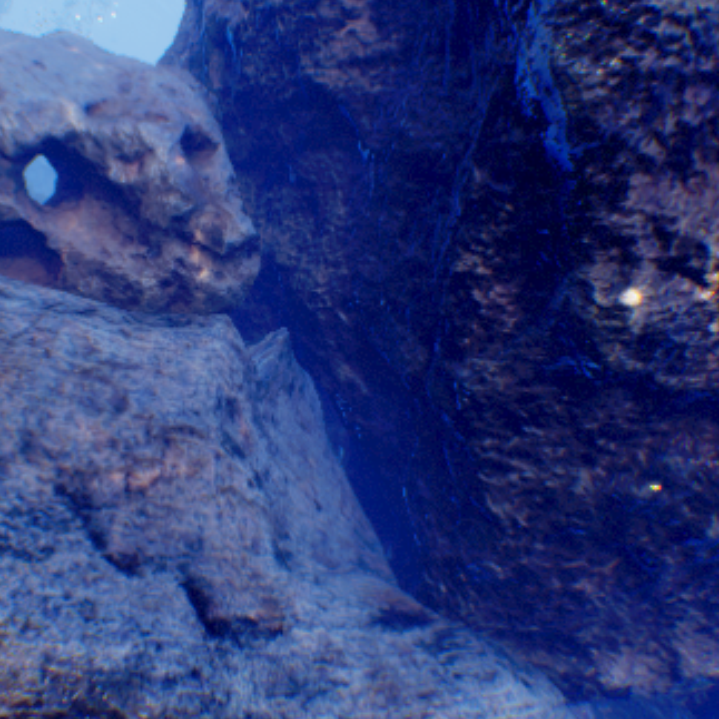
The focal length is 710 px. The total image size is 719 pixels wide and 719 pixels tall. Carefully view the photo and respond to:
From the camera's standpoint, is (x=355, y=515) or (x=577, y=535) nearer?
(x=577, y=535)

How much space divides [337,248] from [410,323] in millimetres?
1103

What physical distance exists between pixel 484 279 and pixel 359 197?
1.67m

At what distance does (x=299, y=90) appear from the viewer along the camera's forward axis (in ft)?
16.8

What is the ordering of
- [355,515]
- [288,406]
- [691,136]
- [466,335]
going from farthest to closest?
[355,515]
[288,406]
[466,335]
[691,136]

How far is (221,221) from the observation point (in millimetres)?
5110

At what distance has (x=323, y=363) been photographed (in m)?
5.77

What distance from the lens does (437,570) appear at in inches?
199

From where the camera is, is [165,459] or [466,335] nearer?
[466,335]

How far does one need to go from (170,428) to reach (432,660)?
2.07 metres

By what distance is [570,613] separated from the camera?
4.79 m

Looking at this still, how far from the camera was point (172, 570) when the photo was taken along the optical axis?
373cm

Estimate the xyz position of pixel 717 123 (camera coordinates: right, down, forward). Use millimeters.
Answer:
(1384, -946, 3037)

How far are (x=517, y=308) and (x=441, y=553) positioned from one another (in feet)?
6.55

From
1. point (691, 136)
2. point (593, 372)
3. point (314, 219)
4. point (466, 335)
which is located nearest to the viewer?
point (691, 136)

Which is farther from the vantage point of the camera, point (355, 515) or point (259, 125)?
point (355, 515)

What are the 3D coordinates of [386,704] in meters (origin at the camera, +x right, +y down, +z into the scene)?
(0.10, 1.80, 3.95)

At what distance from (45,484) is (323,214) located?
2.95 meters

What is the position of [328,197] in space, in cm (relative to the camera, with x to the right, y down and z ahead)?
(-27, -126, 543)

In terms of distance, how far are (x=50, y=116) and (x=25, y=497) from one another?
9.44 feet

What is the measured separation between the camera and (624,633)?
16.4ft

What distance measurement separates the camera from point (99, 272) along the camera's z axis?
16.4 ft

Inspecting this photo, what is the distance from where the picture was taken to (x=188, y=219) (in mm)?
5007
